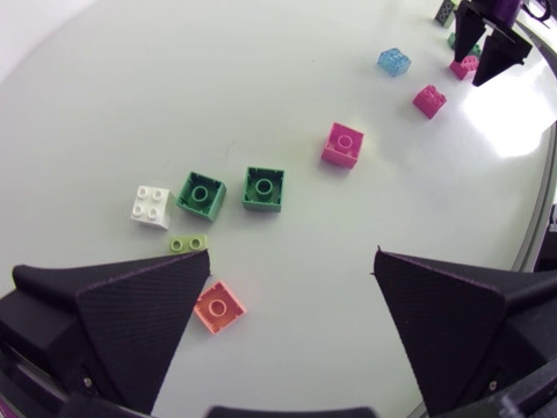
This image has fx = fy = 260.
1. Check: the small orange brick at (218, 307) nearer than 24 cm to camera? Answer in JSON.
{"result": true}
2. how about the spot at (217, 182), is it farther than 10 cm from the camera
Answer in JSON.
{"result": true}
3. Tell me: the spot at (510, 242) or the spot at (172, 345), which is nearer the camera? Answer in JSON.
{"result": "spot at (172, 345)"}
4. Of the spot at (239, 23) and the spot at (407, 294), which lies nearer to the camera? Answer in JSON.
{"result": "spot at (407, 294)"}
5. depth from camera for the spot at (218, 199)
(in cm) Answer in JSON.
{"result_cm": 21.1}
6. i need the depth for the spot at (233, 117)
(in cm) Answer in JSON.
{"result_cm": 25.5}
